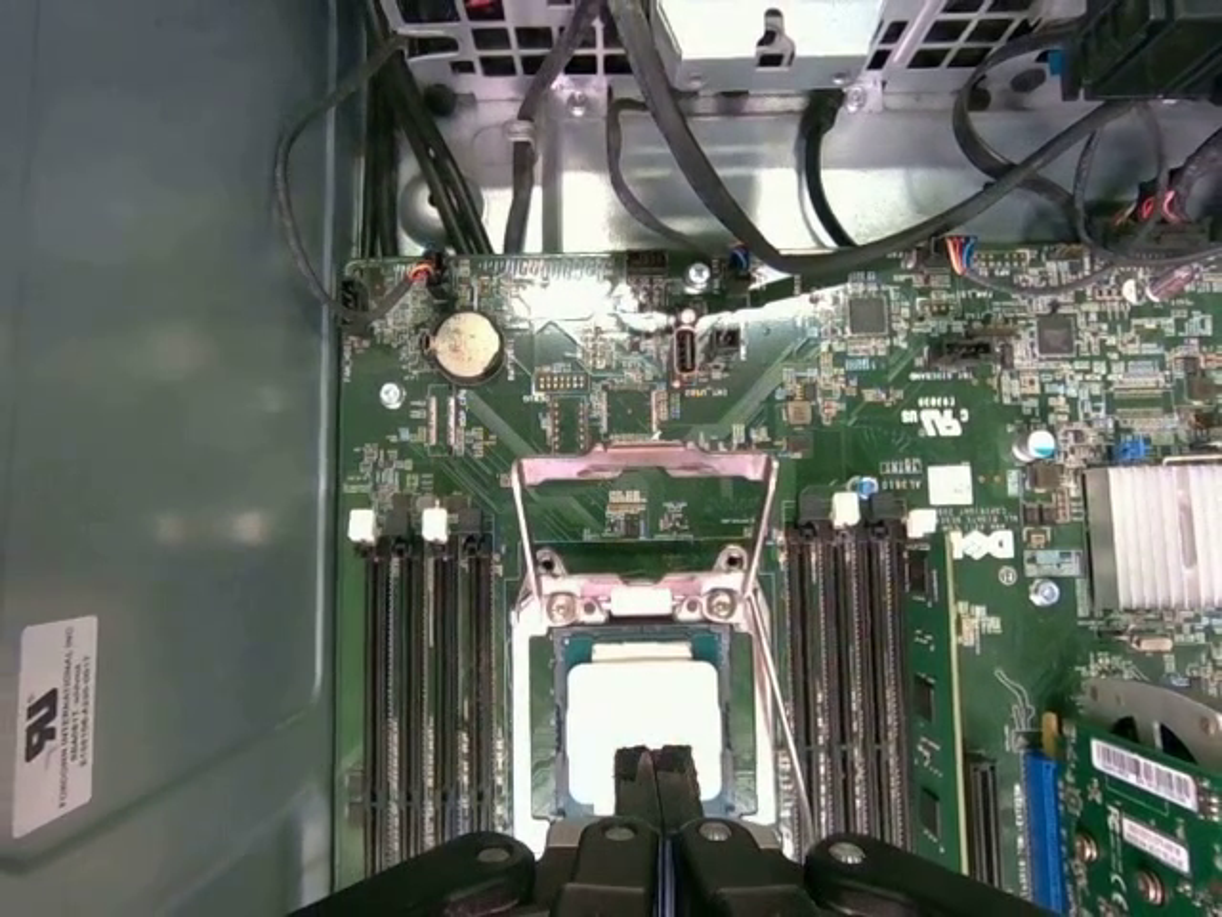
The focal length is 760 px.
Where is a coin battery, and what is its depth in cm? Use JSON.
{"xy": [461, 344], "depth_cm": 22.8}
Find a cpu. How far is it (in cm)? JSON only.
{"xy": [640, 713], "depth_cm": 21.4}
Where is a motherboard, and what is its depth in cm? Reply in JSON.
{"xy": [575, 383], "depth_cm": 23.3}
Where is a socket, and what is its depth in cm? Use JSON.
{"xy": [560, 723], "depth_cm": 22.0}
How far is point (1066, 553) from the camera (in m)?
0.23
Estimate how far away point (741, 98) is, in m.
0.26
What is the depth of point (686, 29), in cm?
15.7
